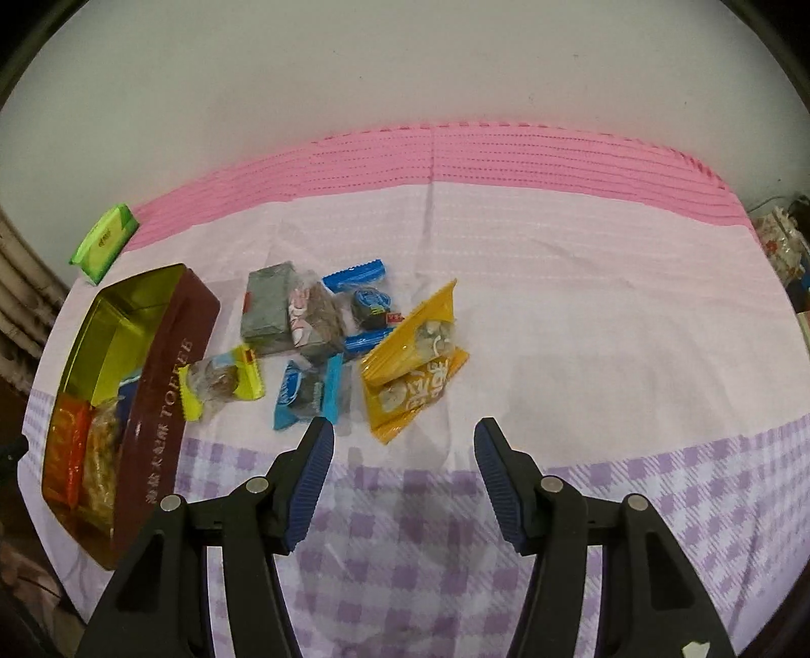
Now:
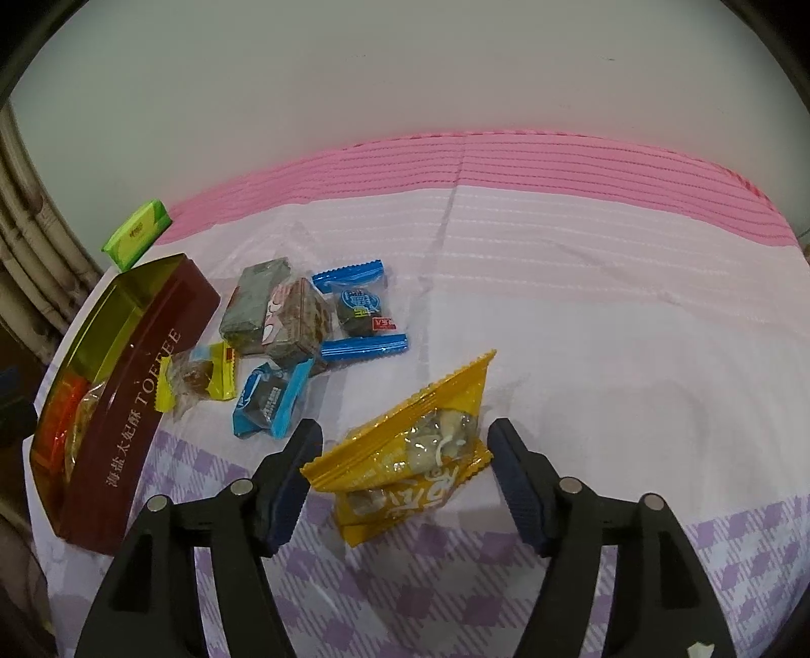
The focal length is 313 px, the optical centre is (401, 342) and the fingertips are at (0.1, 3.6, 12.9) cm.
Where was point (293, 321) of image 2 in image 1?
[322, 323]
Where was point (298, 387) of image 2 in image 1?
[335, 379]
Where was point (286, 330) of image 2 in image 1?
[318, 332]
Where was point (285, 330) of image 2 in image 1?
[316, 332]
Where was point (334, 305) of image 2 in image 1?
[345, 303]
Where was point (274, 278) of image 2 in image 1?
[286, 282]
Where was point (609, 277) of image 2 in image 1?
[578, 266]
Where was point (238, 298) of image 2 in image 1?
[253, 304]
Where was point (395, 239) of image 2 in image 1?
[386, 238]
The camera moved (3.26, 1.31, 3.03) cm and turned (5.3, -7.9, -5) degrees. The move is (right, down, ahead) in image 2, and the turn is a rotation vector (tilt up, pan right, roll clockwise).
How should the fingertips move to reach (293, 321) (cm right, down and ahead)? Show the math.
In image 1: (322, 323)
Lens distortion: small
Corrected for the turn = (322, 323) rotated by (-5.3, 7.9, 5) degrees = (367, 347)
Shift in x = 367 - 293 = 74 px
Pixels from centre = 367 - 401 = -34 px
Depth = (focal length * move right - pixels from centre * move ahead) / shift = (313 * 3.26 - (-34) * 3.03) / 74 = (1020.38 - (-103.02)) / 74 = 1123.4 / 74 = 15.2 cm
Right of the camera ~ -5.4 cm
Down from the camera ~ -1.1 cm
From the fingertips = (right, down, depth) - fingertips = (-5.4, -1.1, 15.2) - (0.1, 3.6, 12.9) = (-5.5, -4.7, 2.3) cm
Between the fingers? no
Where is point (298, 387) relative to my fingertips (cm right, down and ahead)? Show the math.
In image 1: (335, 379)
Lens distortion: small
Corrected for the turn = (335, 379) rotated by (-5.3, 7.9, 5) degrees = (374, 404)
Shift in x = 374 - 298 = 76 px
Pixels from centre = 374 - 401 = -27 px
Depth = (focal length * move right - pixels from centre * move ahead) / shift = (313 * 3.26 - (-27) * 3.03) / 76 = (1020.38 - (-81.81)) / 76 = 1102.19 / 76 = 14.5 cm
Right of the camera ~ -5.0 cm
Down from the camera ~ 2.2 cm
From the fingertips = (right, down, depth) - fingertips = (-5.0, 2.2, 14.5) - (0.1, 3.6, 12.9) = (-5.1, -1.4, 1.6) cm
Between the fingers? no
